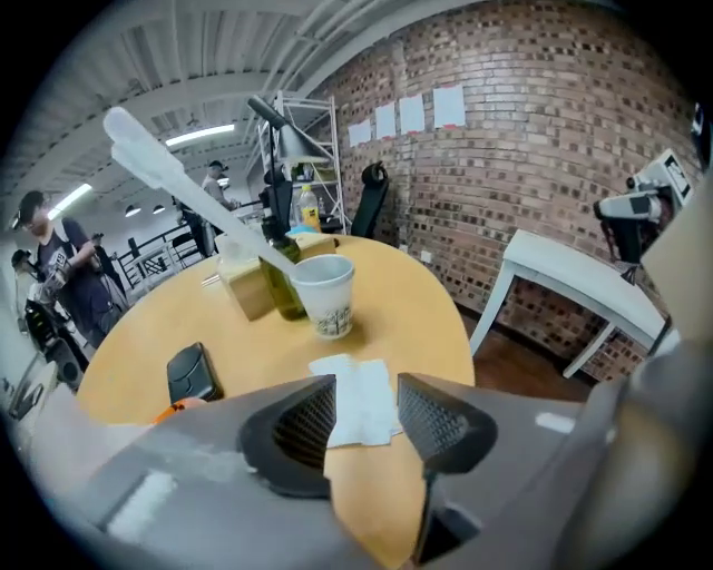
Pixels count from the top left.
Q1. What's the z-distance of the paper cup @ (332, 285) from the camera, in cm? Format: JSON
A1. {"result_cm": 17.7}

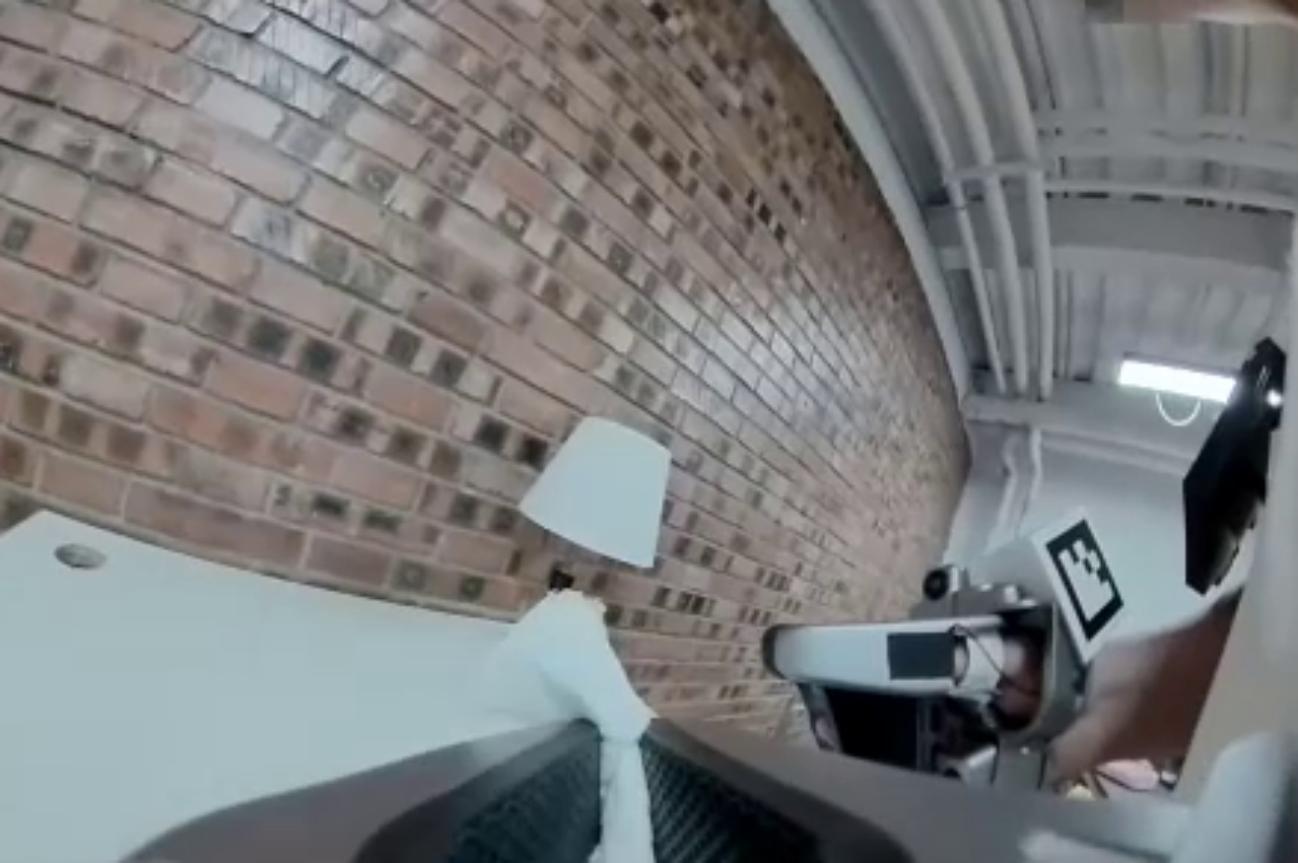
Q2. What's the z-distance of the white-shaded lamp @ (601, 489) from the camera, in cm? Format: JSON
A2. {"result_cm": 59.2}

